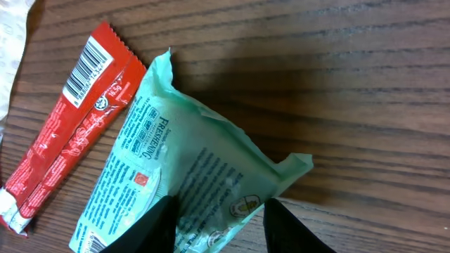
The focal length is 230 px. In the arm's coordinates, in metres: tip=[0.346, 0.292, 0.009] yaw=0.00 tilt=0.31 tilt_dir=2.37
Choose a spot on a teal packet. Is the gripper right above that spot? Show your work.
Teal packet: pixel (183, 154)
Where the gripper would land: (222, 209)
Error right in the picture ≈ -0.015 m
Error up in the picture ≈ 0.023 m
Picture right, in the arm's axes = (cos(yaw), sin(yaw)) = (cos(0.00), sin(0.00)) = (1.000, 0.000)
Picture up, in the arm's axes = (-sin(yaw), cos(yaw)) = (0.000, 1.000)
Move = error right × picture right + error up × picture up = -0.015 × (1.000, 0.000) + 0.023 × (0.000, 1.000) = (-0.015, 0.023) m
Goal = tip + move = (0.346, 0.292) + (-0.015, 0.023) = (0.331, 0.315) m
Length of the move = √((-0.015)² + 0.023²) = 0.027 m
Lined up (within 0.02 m)? 0.027 ≥ 0.02, so no
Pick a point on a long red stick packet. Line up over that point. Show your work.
Long red stick packet: pixel (108, 66)
Where the gripper would land: (222, 209)
Error right in the picture ≈ -0.059 m
Error up in the picture ≈ 0.059 m
Picture right, in the arm's axes = (cos(yaw), sin(yaw)) = (cos(0.00), sin(0.00)) = (1.000, 0.000)
Picture up, in the arm's axes = (-sin(yaw), cos(yaw)) = (0.000, 1.000)
Move = error right × picture right + error up × picture up = -0.059 × (1.000, 0.000) + 0.059 × (0.000, 1.000) = (-0.059, 0.059) m
Goal = tip + move = (0.346, 0.292) + (-0.059, 0.059) = (0.287, 0.351) m
Length of the move = √((-0.059)² + 0.059²) = 0.083 m
Lined up to begin with (within 0.02 m)? 0.083 ≥ 0.02, so no
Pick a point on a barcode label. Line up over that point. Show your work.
Barcode label: pixel (95, 59)
Where the gripper would land: (222, 209)
Error right in the picture ≈ -0.065 m
Error up in the picture ≈ 0.062 m
Picture right, in the arm's axes = (cos(yaw), sin(yaw)) = (cos(0.00), sin(0.00)) = (1.000, 0.000)
Picture up, in the arm's axes = (-sin(yaw), cos(yaw)) = (0.000, 1.000)
Move = error right × picture right + error up × picture up = -0.065 × (1.000, 0.000) + 0.062 × (0.000, 1.000) = (-0.065, 0.062) m
Goal = tip + move = (0.346, 0.292) + (-0.065, 0.062) = (0.281, 0.354) m
Length of the move = √((-0.065)² + 0.062²) = 0.090 m
Lined up to begin with (within 0.02 m)? 0.090 ≥ 0.02, so no
